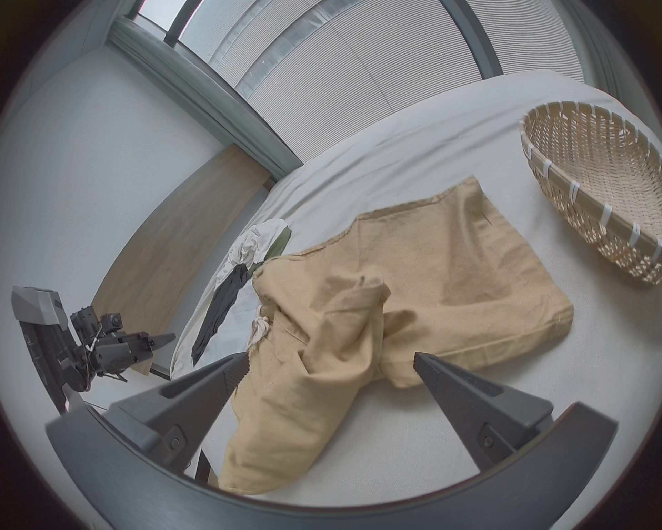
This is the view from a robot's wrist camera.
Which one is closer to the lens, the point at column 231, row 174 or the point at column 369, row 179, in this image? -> The point at column 369, row 179.
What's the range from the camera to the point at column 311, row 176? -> 779mm.
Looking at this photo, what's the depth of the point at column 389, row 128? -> 584mm.
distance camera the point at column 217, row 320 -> 417mm.
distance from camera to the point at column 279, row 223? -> 562mm.
